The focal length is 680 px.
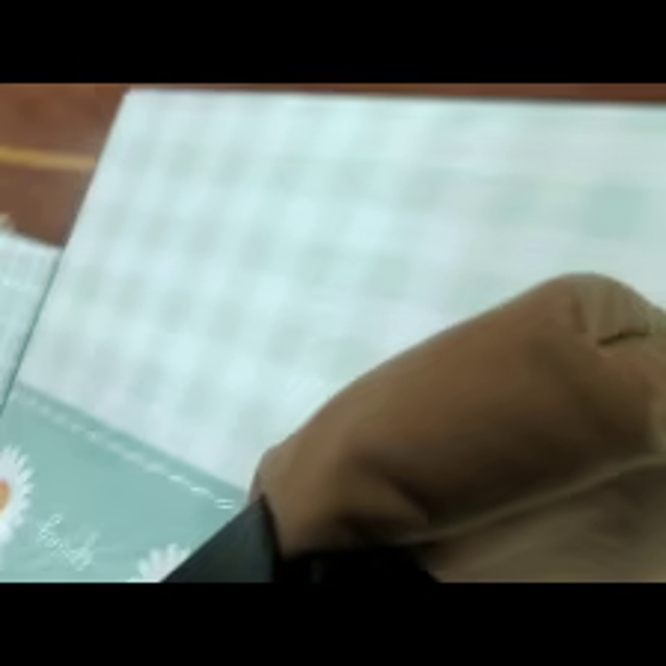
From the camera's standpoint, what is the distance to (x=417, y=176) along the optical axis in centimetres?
59.9

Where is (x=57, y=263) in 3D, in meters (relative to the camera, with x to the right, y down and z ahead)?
(-0.300, -0.139, 0.884)

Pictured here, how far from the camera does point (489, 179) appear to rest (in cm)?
55.8

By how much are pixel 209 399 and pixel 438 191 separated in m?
0.29

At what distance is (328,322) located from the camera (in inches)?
24.42

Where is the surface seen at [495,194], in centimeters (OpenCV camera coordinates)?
(16.7, -14.2, 55.2)

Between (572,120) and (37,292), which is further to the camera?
(37,292)

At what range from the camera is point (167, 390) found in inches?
28.20

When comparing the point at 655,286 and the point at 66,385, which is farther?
the point at 66,385

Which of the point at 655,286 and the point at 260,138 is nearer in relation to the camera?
the point at 655,286

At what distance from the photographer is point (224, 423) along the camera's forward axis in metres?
0.66

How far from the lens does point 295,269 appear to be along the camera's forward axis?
0.66 meters

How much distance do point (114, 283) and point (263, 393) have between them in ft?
0.91

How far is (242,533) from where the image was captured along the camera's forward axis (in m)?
0.16

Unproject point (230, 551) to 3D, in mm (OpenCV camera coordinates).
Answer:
(-12, 39, 145)

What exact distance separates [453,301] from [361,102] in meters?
0.23

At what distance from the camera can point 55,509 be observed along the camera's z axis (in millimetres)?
782

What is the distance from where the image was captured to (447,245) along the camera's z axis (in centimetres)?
56.8

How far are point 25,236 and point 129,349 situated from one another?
0.30 m

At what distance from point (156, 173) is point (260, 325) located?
0.27 metres

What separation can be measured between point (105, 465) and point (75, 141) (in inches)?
17.92
